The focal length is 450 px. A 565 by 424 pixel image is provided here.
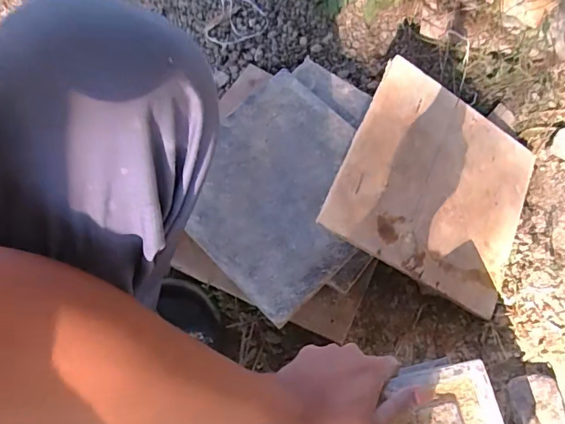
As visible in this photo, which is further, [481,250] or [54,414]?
[481,250]

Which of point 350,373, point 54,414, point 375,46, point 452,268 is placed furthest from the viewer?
point 375,46

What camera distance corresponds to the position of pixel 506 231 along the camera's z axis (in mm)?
574

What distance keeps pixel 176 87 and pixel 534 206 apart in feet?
1.77

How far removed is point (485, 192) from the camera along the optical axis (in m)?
0.57

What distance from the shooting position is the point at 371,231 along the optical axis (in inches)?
20.17

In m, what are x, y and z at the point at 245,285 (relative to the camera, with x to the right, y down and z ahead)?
(-0.042, 0.086, 0.529)

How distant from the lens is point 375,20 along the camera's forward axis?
727mm

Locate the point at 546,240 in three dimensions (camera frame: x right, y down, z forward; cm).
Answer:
(35.4, 3.8, 58.5)

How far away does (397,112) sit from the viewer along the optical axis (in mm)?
545

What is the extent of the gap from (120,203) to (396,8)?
2.070 feet

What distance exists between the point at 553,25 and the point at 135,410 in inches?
29.32

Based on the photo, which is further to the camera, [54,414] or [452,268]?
[452,268]

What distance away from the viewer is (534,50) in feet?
2.17

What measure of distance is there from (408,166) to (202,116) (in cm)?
33.9

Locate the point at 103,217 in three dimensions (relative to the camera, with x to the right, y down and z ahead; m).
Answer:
(-0.097, 0.003, 0.253)

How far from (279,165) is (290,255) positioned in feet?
0.39

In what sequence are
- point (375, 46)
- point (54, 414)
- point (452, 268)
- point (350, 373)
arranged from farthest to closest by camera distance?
point (375, 46) → point (452, 268) → point (350, 373) → point (54, 414)

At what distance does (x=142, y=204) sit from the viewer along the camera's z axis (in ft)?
0.83

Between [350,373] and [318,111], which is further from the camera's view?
[318,111]

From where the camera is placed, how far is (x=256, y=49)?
0.72 metres

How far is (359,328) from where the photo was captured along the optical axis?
0.57m

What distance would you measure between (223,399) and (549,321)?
447mm
